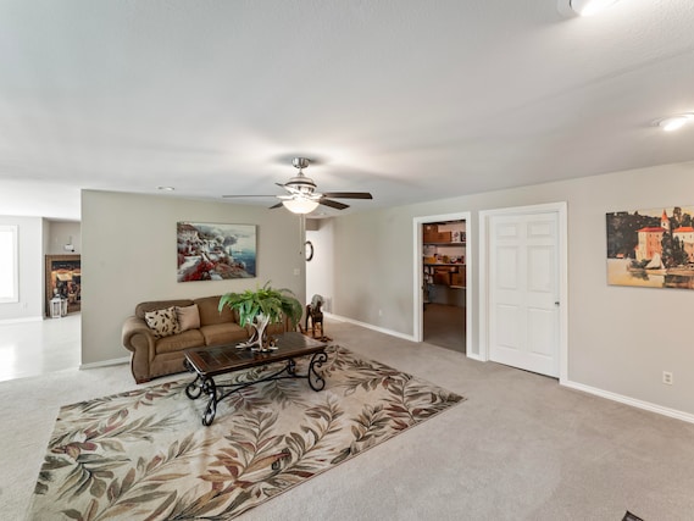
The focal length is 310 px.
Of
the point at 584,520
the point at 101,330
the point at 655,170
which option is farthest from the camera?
the point at 101,330

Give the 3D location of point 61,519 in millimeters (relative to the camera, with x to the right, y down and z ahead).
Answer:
(-1693, 1534, 1874)

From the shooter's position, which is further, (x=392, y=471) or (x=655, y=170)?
(x=655, y=170)

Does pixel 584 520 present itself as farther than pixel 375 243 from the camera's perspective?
No

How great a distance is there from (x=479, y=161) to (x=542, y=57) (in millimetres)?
1652

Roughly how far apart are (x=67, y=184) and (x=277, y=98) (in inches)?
154

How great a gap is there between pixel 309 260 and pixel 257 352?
16.6 feet

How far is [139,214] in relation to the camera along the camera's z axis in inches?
186

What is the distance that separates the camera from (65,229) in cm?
820

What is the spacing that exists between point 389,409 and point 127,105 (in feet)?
10.6

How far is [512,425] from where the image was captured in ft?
9.33

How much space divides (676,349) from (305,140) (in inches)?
157

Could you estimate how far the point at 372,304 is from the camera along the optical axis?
253 inches

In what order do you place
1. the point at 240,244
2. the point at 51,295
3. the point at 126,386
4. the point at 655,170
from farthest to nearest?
the point at 51,295
the point at 240,244
the point at 126,386
the point at 655,170

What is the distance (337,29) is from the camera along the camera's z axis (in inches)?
48.5

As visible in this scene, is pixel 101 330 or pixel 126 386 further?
pixel 101 330

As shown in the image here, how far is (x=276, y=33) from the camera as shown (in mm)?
1258

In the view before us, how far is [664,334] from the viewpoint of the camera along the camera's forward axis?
10.1 ft

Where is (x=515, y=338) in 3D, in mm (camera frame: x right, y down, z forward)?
(2308, 1071, 4275)

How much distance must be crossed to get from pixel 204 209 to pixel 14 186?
227 cm

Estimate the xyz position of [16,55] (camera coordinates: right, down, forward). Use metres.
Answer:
(-1.45, -0.90, 1.39)

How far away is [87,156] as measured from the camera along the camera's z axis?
9.41ft

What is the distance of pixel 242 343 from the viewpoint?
12.0ft
